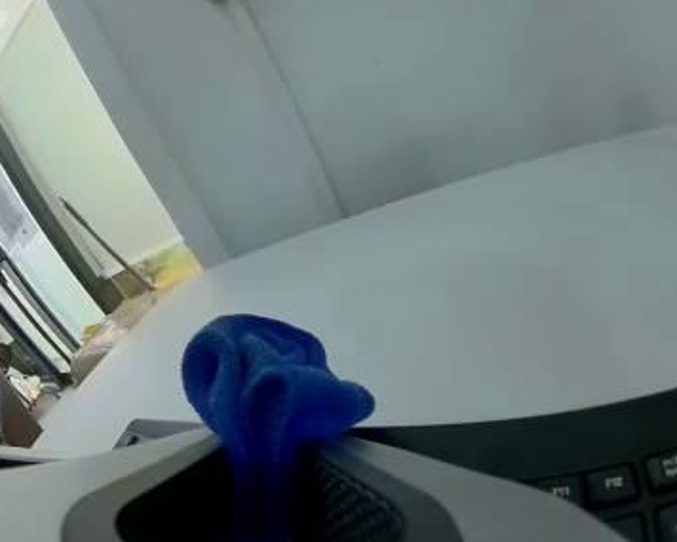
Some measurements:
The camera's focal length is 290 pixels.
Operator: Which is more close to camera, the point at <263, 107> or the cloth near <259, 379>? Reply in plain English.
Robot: In the depth comparison of the point at <263, 107> and the cloth near <259, 379>, the closer one is the cloth near <259, 379>.
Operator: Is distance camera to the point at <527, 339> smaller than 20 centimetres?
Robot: yes
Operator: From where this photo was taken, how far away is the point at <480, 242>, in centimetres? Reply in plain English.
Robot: The estimated depth of the point at <480, 242> from the camera is 25.9 centimetres.
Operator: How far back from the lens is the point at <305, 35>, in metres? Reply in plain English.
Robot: The point at <305, 35> has a depth from the camera of 0.431 metres.
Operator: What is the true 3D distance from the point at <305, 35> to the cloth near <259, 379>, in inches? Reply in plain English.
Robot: Measured point to point, the point at <305, 35> and the cloth near <259, 379> are 22.3 inches apart.
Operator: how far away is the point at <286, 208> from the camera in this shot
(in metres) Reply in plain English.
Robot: The point at <286, 208> lies at roughly 0.598 metres from the camera.
